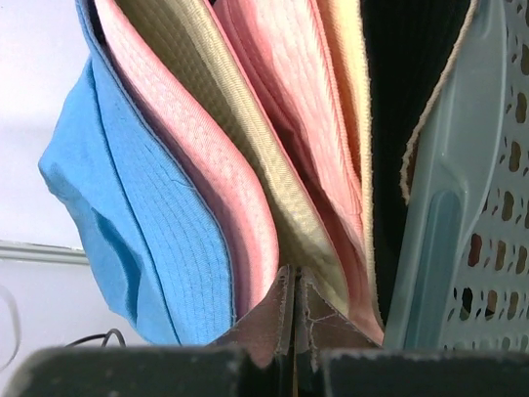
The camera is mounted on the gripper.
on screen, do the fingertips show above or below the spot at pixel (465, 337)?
above
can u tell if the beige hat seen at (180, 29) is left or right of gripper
left
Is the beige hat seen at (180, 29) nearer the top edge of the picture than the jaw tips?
yes
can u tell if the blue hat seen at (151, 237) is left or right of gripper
left
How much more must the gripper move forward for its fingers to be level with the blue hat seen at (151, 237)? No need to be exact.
approx. 0.03 m
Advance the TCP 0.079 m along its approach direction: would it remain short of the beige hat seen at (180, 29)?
no
